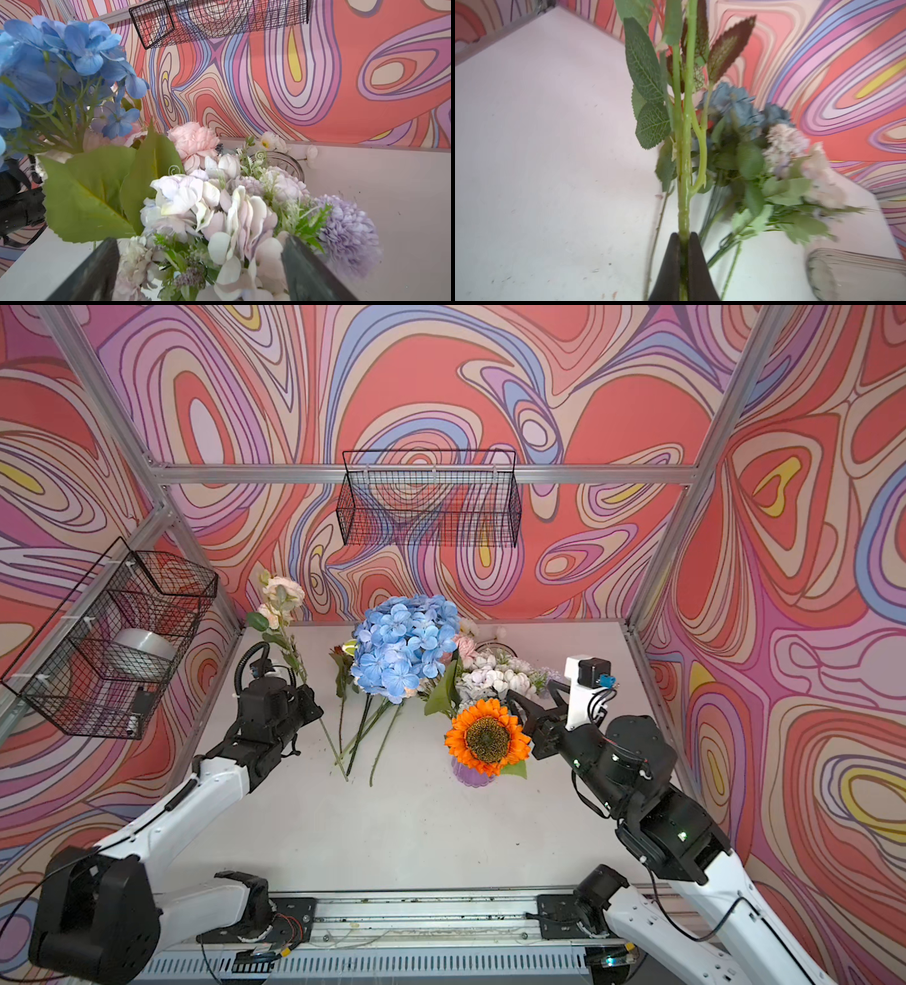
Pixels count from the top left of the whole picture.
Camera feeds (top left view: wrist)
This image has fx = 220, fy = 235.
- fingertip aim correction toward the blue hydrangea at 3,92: 0.130 meters left / 0.040 meters up
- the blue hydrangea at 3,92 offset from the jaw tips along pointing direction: 0.079 meters
